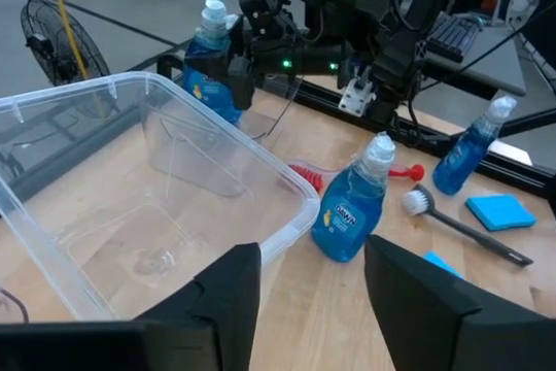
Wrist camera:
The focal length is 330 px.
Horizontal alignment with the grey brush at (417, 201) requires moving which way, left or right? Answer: right
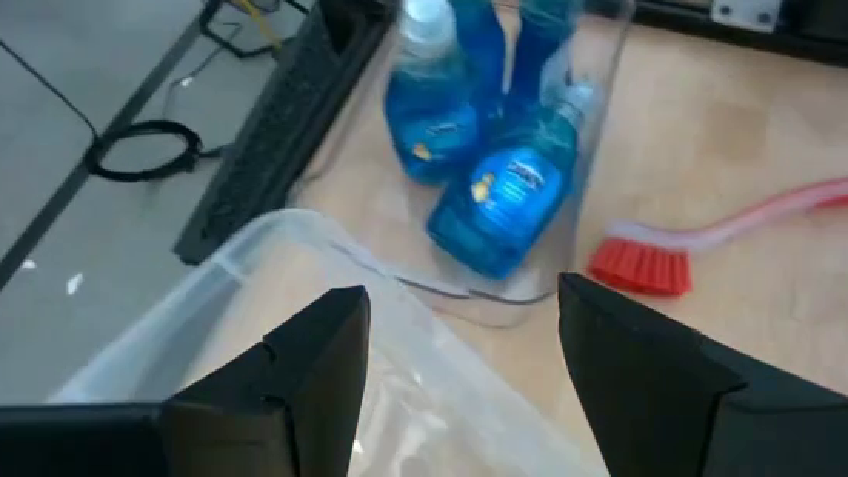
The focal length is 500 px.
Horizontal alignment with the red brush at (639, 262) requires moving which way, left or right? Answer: right
